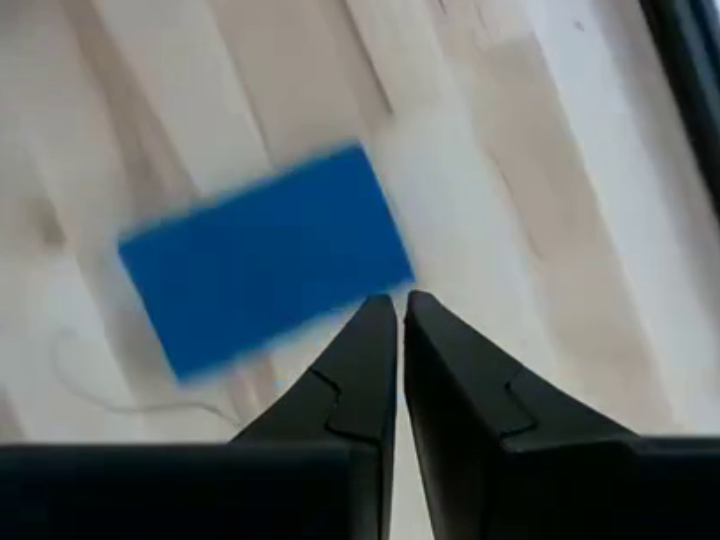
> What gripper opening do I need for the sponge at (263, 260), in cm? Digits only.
6.3
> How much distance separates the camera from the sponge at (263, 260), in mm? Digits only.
243
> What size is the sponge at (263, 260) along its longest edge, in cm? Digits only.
11.0
